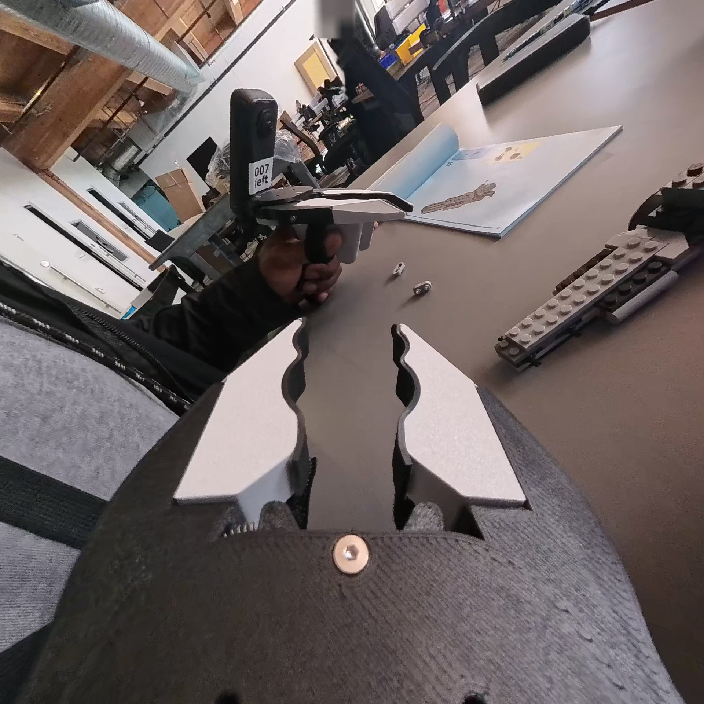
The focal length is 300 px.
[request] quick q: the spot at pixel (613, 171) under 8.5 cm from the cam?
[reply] no
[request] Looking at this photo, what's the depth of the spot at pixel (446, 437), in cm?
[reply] 7.7 cm
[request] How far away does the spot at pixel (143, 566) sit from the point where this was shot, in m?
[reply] 0.052 m
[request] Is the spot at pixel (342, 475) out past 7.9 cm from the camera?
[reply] yes
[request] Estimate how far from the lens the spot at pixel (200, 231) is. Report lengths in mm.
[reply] 1761 mm
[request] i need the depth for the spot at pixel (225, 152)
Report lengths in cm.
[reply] 148.9 cm
